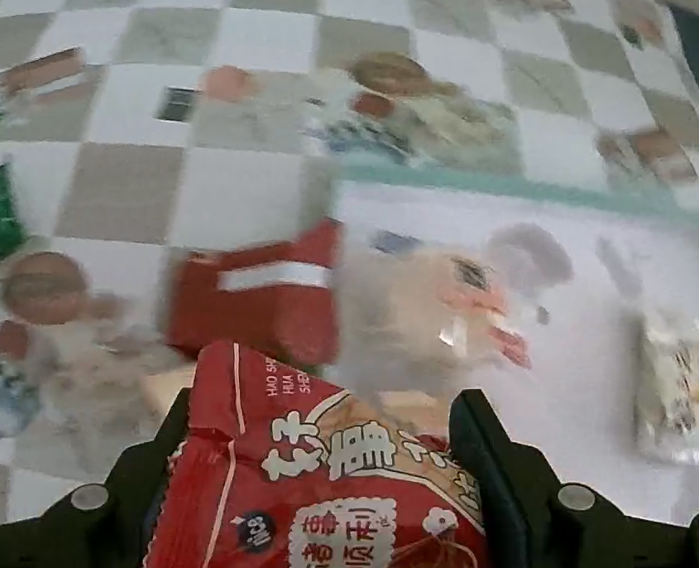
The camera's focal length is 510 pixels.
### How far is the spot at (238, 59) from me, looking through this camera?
28.8 cm.

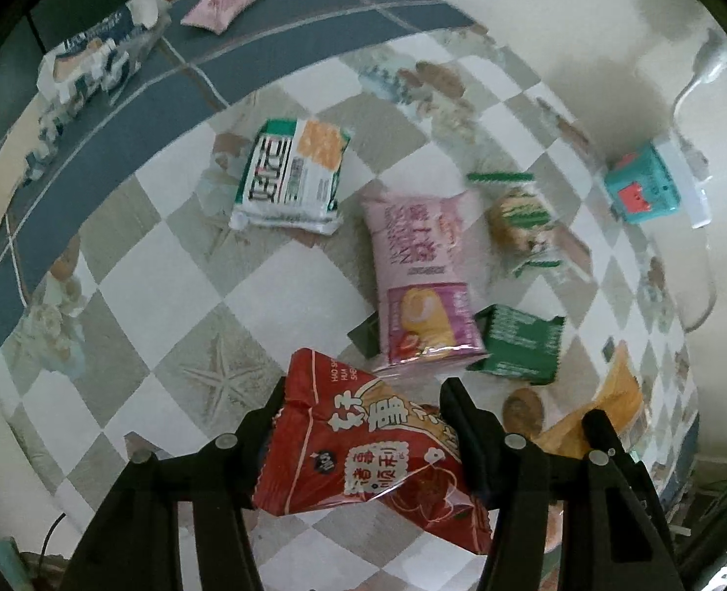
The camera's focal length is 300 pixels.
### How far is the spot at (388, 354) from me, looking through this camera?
14.7 cm.

